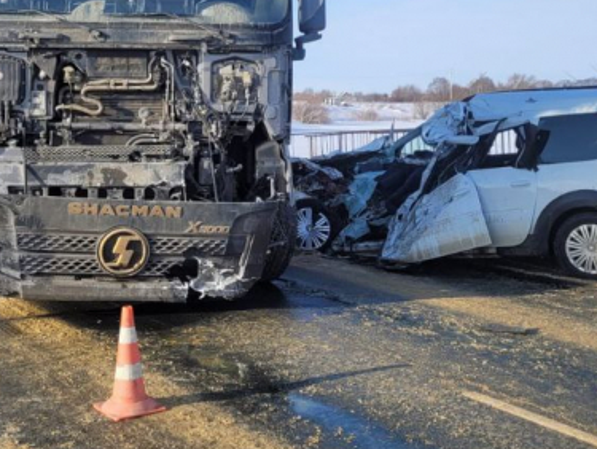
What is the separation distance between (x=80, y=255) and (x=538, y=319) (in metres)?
3.86

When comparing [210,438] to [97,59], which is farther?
[97,59]

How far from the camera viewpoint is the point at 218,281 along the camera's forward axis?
6.38m

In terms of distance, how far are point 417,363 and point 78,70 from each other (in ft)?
11.0

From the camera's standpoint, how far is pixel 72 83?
6.68 meters

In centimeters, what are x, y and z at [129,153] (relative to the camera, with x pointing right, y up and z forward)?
(-127, 53, 643)

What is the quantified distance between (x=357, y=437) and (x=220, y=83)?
3105 mm

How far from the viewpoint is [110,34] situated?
6670mm

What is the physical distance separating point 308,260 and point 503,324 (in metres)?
3.32

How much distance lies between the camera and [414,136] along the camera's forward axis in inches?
431

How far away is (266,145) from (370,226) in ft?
13.4

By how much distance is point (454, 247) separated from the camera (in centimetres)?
937

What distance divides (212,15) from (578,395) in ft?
12.5

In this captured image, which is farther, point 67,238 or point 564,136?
point 564,136

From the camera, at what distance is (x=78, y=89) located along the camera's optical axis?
665 centimetres

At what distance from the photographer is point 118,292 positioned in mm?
6212

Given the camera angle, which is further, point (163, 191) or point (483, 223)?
point (483, 223)

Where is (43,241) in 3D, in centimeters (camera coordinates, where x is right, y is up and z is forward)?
(-181, -12, 605)

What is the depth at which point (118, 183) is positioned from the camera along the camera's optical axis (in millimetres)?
6307

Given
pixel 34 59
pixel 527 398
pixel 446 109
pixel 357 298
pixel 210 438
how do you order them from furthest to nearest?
pixel 446 109 > pixel 357 298 > pixel 34 59 > pixel 527 398 > pixel 210 438

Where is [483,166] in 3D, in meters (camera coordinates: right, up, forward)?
(1.96, 0.64, 9.64)

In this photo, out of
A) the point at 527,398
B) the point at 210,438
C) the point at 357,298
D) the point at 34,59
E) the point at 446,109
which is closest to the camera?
the point at 210,438

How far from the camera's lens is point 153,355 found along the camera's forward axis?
20.2 feet
